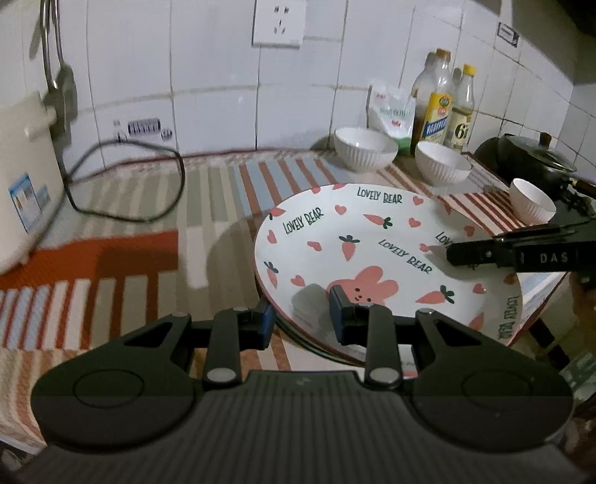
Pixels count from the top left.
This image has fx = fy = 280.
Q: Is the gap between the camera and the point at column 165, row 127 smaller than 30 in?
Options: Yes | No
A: Yes
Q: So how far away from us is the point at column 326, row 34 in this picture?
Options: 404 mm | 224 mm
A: 404 mm
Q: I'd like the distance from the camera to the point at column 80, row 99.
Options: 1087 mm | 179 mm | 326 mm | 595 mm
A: 326 mm
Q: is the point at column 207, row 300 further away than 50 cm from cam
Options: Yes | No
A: No
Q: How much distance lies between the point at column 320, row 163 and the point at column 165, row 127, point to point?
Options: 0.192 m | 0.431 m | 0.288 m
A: 0.288 m
